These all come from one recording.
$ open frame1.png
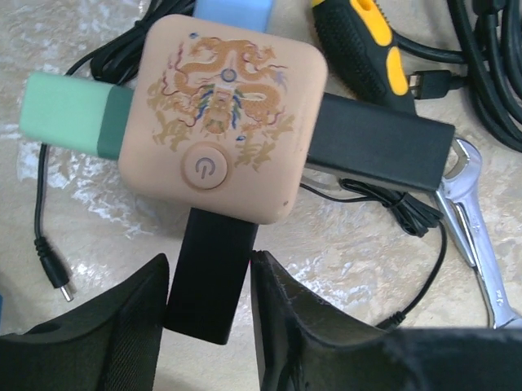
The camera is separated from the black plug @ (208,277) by 114 millimetres.
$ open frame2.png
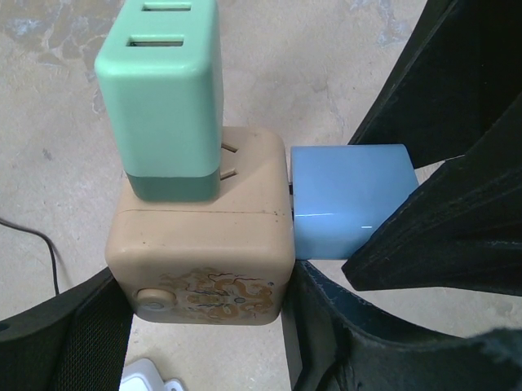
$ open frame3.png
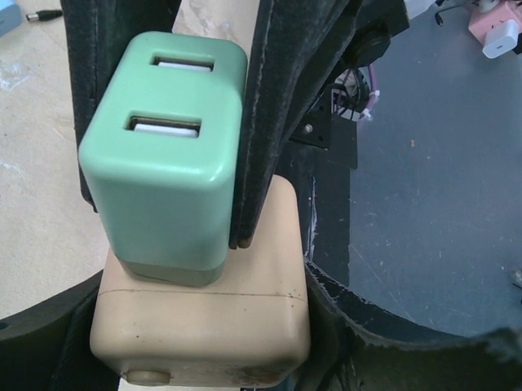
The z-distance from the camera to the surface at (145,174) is 55 millimetres.
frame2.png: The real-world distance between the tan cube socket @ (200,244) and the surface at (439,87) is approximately 93 millimetres.
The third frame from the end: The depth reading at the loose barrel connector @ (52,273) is 166 millimetres.
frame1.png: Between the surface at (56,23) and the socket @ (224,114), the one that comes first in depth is the socket @ (224,114).
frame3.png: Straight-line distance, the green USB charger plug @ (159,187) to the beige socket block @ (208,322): 44 millimetres.
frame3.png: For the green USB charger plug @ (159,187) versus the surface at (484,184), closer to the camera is the green USB charger plug @ (159,187).
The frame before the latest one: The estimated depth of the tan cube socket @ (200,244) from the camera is 96 millimetres.
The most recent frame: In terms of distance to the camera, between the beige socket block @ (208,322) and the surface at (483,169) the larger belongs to the surface at (483,169).
